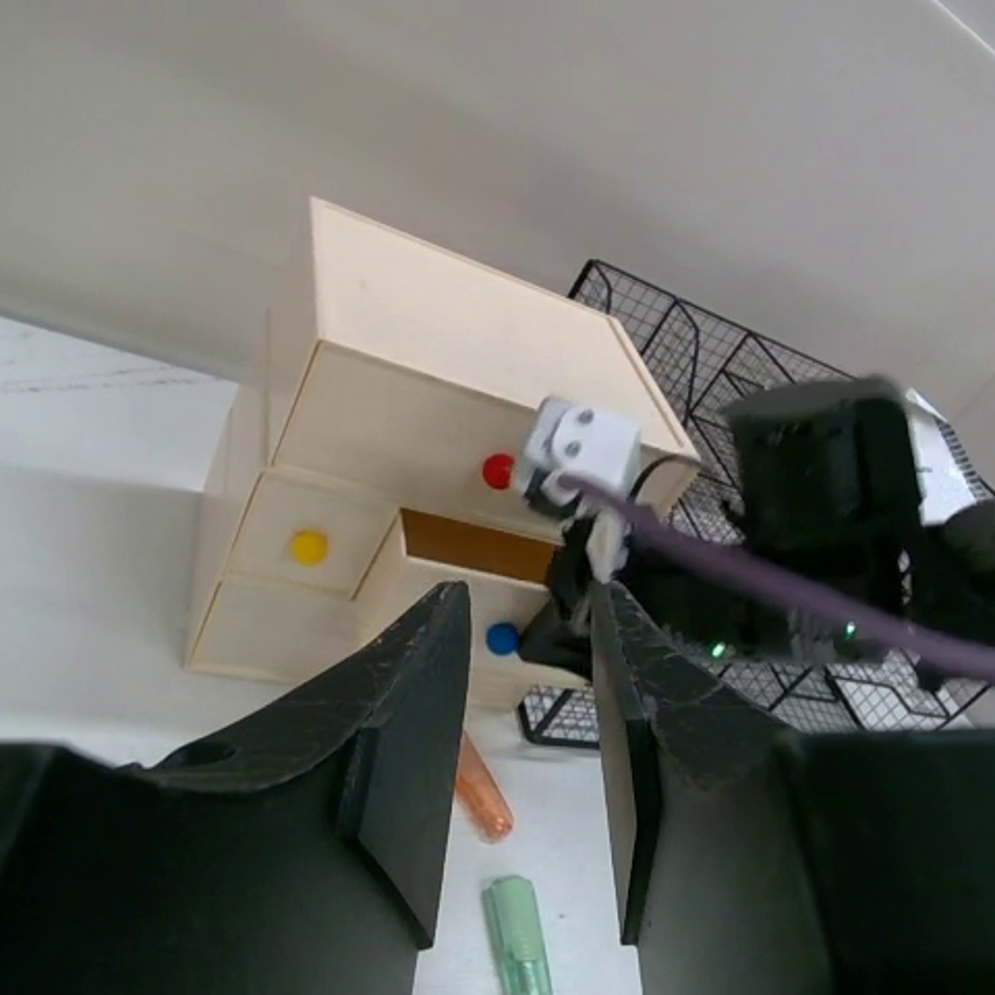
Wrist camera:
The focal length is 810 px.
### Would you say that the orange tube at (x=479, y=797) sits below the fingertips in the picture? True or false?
true

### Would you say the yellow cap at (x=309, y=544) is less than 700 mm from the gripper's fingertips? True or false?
true

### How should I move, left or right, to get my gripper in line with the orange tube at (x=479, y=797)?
left

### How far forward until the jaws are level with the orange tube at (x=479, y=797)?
9.8 cm

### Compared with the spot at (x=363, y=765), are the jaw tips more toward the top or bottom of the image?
top

